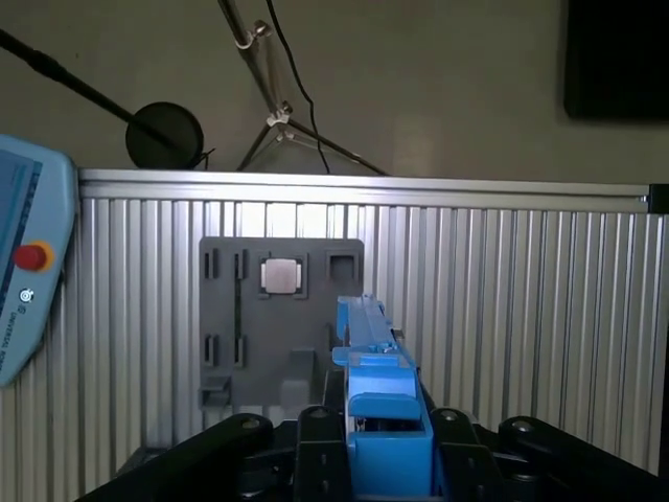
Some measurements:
(1) Point to the teach pendant. (Use 'not visible' if it's out of view.)
Solution: (27, 273)
(2) disk visible? True or false?
Solution: True.
